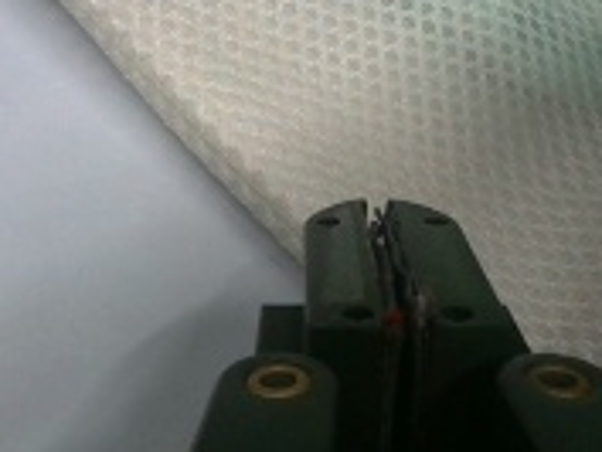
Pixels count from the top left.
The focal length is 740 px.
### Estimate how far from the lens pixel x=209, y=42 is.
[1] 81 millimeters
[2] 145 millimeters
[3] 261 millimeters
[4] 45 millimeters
2

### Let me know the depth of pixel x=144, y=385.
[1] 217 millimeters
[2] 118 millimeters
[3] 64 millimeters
2

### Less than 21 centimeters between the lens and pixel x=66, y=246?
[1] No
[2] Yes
2

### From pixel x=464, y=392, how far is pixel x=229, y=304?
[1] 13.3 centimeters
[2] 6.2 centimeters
2

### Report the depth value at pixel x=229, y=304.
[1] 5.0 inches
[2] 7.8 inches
1

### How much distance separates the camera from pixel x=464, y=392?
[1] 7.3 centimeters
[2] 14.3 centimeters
1

